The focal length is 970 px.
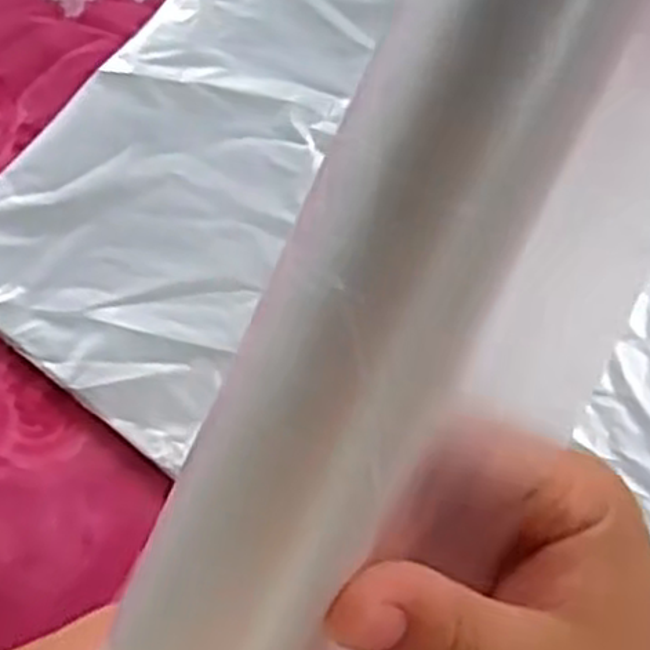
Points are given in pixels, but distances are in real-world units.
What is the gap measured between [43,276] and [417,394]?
0.237 meters

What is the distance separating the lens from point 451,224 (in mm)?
174

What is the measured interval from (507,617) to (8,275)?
0.251 metres

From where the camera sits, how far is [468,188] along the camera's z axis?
173mm

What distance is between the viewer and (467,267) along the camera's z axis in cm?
17.8

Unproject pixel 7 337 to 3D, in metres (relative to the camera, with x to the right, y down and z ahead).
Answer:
(-0.125, 0.005, 0.378)

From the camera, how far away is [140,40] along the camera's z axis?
410mm

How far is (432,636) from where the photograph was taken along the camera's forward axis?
0.198 m

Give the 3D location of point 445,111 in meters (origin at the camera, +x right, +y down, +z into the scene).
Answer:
(0.021, -0.037, 0.168)

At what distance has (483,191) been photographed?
17.4 cm

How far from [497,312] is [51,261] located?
9.65 inches

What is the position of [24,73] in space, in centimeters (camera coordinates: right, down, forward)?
(-13.2, -11.0, 40.7)

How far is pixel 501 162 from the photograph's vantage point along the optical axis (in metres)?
0.172

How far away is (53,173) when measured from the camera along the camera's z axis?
0.395 meters

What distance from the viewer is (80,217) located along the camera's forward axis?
390 millimetres
